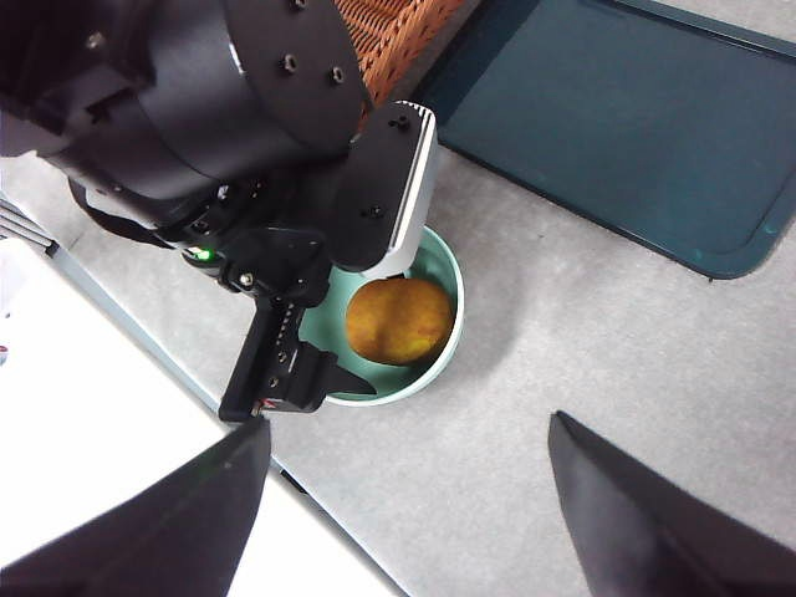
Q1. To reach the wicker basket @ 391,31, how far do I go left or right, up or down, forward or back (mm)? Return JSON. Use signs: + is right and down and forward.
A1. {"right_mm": -12, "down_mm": -102, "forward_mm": 323}

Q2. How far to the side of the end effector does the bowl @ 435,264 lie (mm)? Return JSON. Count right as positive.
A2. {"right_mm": 17}

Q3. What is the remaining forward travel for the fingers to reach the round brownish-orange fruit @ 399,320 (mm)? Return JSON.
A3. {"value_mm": 201}

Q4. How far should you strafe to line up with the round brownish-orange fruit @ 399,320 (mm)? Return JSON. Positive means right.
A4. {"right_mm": -5}

